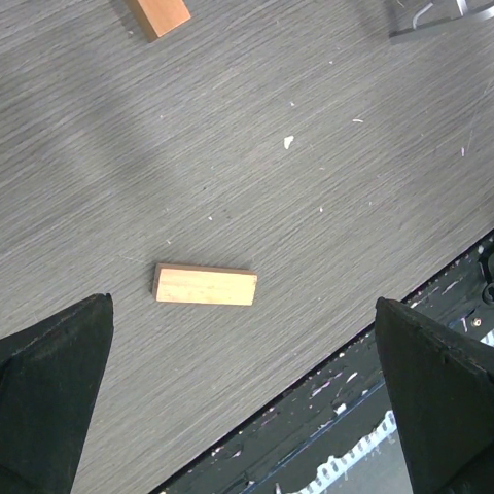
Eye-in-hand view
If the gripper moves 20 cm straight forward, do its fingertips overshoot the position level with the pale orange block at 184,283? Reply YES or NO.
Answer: YES
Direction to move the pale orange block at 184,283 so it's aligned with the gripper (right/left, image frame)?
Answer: right
